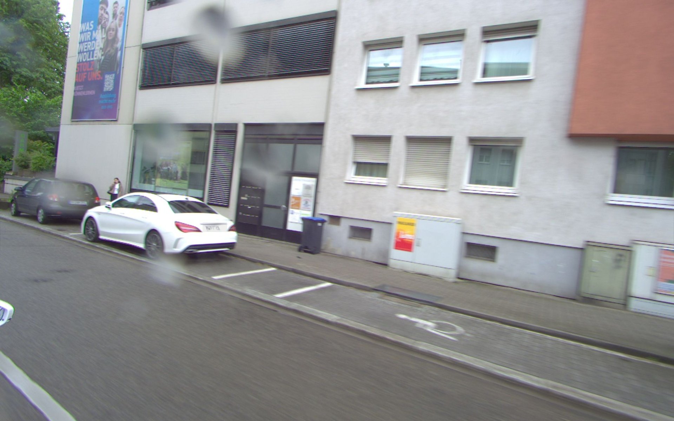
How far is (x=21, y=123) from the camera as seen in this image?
29.9m

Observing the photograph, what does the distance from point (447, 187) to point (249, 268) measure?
18.4 feet

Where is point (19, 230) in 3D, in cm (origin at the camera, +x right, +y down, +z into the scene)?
(-905, 28, 983)

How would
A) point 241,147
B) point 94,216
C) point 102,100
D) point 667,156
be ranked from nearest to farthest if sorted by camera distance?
point 667,156 → point 94,216 → point 241,147 → point 102,100

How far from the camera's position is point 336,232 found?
10766mm

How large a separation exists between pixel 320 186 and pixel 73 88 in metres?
16.1

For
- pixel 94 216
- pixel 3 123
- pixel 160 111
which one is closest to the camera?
pixel 94 216

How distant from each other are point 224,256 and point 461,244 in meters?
6.16

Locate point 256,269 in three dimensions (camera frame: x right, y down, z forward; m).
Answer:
(-1.83, 1.06, 7.72)

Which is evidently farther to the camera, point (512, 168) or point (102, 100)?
point (102, 100)

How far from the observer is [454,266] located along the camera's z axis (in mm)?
8590

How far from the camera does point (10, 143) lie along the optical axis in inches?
986

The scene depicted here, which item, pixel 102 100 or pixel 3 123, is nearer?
pixel 102 100

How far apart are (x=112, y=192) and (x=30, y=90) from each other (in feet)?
77.7

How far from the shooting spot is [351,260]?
10.0 meters

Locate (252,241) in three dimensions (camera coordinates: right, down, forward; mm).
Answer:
(-2959, 714, 11949)

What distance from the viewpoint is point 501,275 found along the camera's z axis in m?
8.62

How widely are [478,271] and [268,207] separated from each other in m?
7.14

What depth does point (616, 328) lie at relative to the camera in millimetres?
5803

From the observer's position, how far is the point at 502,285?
8.60 metres

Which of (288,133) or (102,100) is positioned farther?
(102,100)

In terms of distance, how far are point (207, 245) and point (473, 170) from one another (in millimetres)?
7081

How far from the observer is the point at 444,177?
9513mm
